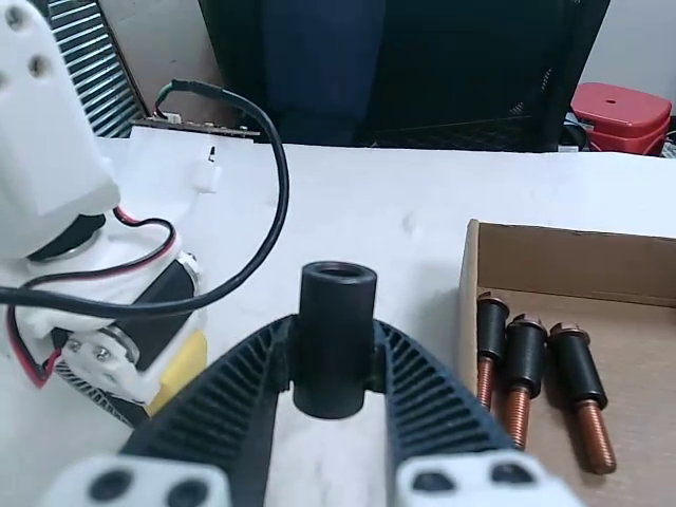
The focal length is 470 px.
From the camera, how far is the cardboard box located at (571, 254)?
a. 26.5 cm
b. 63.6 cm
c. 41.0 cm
a
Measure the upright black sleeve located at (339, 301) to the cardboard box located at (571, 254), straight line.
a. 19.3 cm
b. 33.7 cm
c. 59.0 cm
a
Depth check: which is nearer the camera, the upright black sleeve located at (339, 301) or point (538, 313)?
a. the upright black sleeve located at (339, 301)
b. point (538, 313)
a
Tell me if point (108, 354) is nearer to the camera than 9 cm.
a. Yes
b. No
b
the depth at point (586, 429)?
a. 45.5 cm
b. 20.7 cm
b
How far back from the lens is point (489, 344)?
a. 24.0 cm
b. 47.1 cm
a
